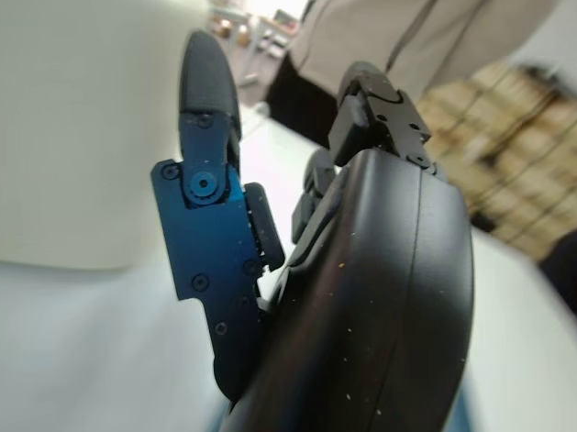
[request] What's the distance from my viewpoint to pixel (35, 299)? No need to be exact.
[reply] 16 cm
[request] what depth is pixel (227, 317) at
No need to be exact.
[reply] 7 cm
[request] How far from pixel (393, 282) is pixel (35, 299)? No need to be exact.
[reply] 20 cm
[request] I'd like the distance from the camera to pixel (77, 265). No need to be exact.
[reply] 18 cm
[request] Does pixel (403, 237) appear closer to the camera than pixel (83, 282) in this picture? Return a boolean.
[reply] True
